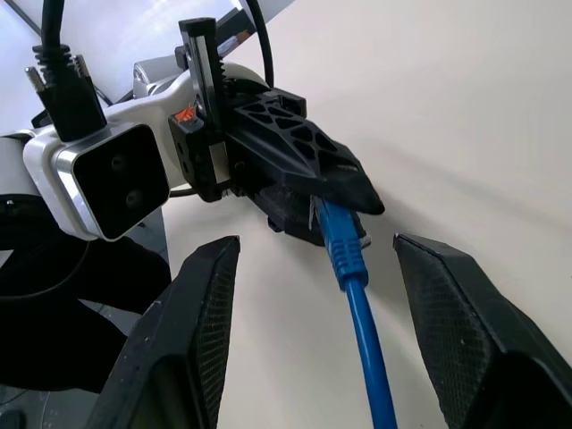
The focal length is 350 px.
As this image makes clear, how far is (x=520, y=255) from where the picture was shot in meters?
0.155

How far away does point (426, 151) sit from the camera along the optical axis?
22.3cm

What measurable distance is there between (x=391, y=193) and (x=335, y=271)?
128mm

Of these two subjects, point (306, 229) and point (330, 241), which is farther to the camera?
point (306, 229)

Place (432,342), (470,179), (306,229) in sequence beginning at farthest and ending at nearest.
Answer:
(470,179)
(306,229)
(432,342)

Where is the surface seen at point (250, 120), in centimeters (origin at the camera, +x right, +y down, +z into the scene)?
(-1.2, -3.8, 14.3)

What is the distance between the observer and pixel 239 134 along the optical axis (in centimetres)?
14.8

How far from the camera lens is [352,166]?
4.70 inches

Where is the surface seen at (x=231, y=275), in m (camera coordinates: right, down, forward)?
(-0.013, 0.016, 0.094)

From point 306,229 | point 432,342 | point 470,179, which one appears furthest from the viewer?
point 470,179

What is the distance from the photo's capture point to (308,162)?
11.8 cm

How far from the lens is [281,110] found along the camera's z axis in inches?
5.82

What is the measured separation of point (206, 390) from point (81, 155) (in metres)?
0.108

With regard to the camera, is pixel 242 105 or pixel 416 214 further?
pixel 416 214

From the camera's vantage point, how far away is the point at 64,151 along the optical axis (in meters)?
0.136

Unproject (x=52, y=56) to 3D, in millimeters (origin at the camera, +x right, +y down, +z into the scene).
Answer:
(-84, -58, 129)

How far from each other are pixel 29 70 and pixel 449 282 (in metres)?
0.155

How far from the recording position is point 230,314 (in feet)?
0.293

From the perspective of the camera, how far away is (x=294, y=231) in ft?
0.500

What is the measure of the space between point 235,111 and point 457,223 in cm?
12.4

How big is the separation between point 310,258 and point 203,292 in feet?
0.520

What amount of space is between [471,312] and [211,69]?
0.130 metres
